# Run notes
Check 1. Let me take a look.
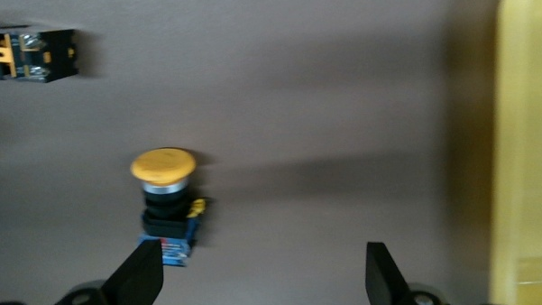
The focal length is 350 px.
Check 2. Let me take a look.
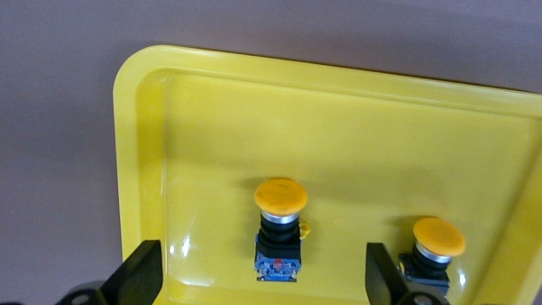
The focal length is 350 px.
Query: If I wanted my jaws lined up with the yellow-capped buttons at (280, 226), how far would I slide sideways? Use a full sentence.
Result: Laterally, the yellow-capped buttons at (280, 226) lies away from the gripper tips by 0.4 centimeters to the right.
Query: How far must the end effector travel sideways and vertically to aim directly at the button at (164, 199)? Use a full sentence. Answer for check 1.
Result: Lining the jaws up with the button at (164, 199) requires a translation of 7.0 centimeters to the left and 0.4 centimeters up.
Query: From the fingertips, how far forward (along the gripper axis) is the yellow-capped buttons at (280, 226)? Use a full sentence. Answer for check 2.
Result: The yellow-capped buttons at (280, 226) lies ahead of the gripper tips, along the gripper axis, by 8.9 centimeters.
